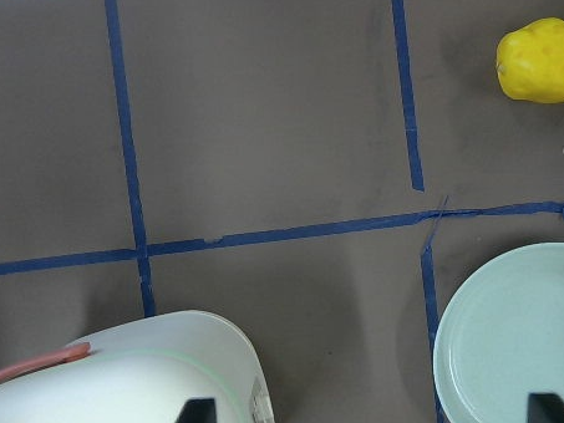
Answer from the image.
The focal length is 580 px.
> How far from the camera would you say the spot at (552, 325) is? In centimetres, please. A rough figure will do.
In this image, the depth of the spot at (552, 325) is roughly 48 centimetres.
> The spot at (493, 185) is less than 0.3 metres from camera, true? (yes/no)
no
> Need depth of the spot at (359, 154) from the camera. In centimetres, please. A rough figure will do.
From the lens, the spot at (359, 154) is about 49 centimetres away.
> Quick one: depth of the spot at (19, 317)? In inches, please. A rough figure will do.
The spot at (19, 317) appears at a camera distance of 21 inches.
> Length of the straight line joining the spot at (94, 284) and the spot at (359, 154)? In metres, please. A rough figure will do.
Taking depth into account, the spot at (94, 284) and the spot at (359, 154) are 0.25 metres apart.
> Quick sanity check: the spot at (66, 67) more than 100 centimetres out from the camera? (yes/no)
no
